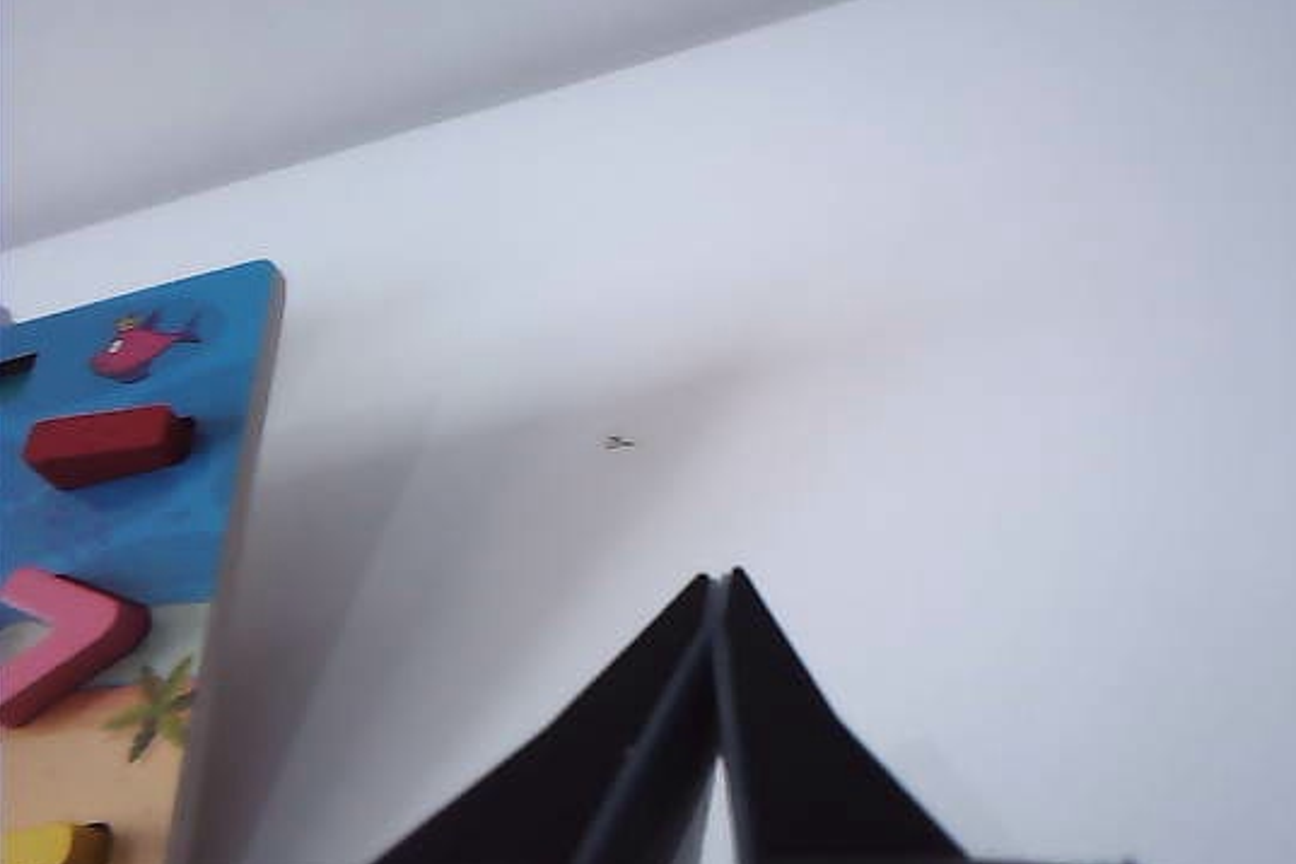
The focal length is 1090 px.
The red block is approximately 16 millimetres in width.
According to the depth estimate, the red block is 257 millimetres from the camera.
